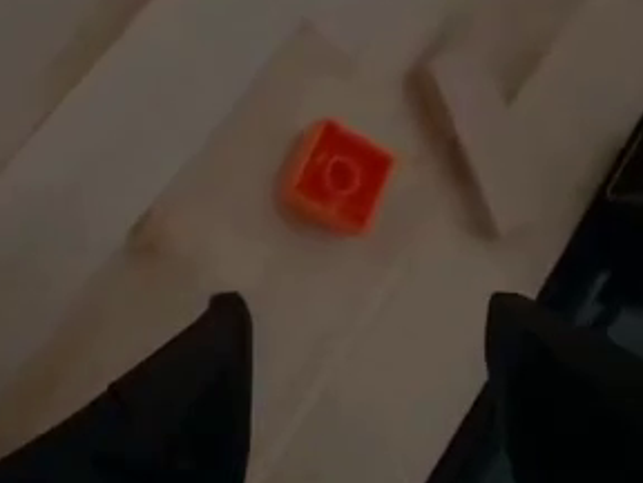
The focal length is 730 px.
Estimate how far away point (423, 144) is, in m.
0.30
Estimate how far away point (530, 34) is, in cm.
31.8
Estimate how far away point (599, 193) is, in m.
0.32
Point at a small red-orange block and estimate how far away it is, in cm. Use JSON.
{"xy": [338, 171], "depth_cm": 26.1}
